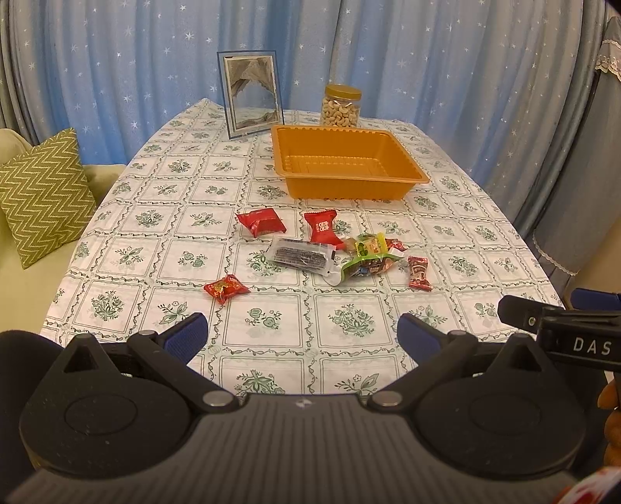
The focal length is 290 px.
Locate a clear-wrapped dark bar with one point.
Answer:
(300, 256)

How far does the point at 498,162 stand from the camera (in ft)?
3.810

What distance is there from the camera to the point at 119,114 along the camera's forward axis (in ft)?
2.817

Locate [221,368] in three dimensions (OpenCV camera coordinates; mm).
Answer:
(-82, 124, 265)

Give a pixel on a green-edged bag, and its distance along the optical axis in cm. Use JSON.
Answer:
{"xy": [366, 260], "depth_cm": 35.9}

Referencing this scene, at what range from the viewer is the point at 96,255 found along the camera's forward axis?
353mm

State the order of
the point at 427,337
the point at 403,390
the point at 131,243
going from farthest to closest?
1. the point at 131,243
2. the point at 427,337
3. the point at 403,390

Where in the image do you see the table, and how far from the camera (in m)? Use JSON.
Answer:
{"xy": [116, 217], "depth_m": 0.418}

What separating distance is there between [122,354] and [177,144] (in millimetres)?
669

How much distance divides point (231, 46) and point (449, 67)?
80.6cm

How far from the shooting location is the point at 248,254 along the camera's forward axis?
390 mm

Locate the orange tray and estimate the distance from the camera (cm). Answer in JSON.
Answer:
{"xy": [349, 187], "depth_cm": 48.5}

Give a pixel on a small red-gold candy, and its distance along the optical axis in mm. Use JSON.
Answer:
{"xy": [226, 287], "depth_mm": 322}

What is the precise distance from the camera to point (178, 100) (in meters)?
0.882

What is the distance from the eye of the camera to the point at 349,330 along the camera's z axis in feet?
1.030

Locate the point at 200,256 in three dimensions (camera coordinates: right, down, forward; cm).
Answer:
(-13.9, 1.5, 37.7)

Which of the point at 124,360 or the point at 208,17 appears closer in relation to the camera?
the point at 124,360

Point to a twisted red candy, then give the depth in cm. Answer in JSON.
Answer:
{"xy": [419, 273], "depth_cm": 37.2}

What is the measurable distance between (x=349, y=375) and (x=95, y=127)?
127.7cm

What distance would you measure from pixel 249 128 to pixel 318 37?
413mm

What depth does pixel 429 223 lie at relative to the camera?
1.585ft

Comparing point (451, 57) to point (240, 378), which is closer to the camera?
point (240, 378)

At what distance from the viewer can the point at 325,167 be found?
0.591 meters
